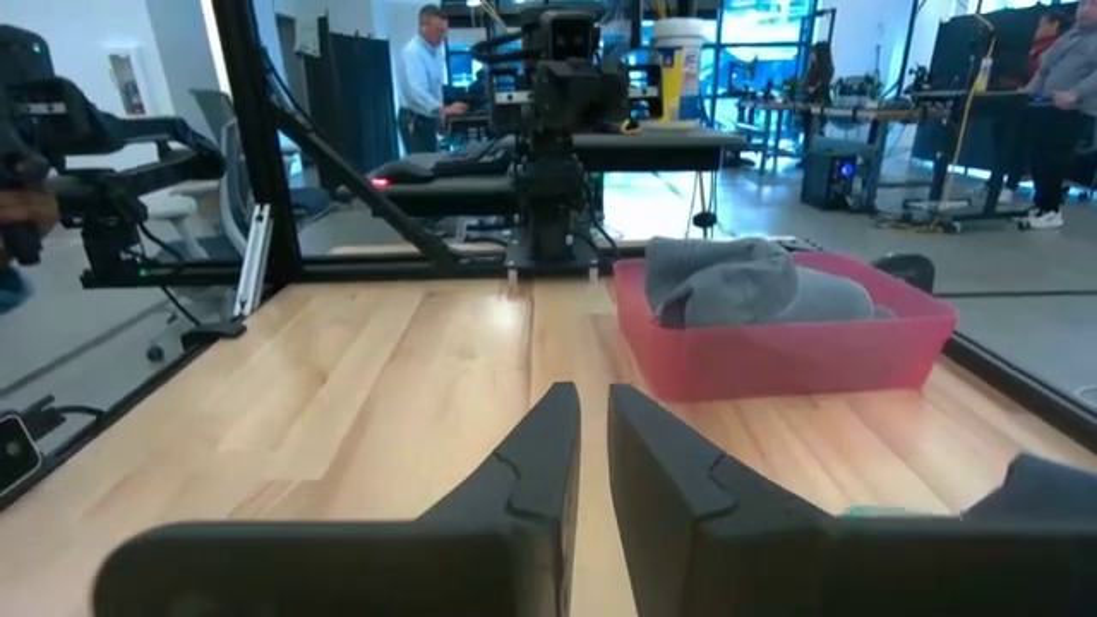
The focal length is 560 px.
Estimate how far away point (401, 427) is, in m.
0.424
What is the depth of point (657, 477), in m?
0.076
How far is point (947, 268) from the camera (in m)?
2.987
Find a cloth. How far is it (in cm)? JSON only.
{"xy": [722, 283], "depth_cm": 42.3}
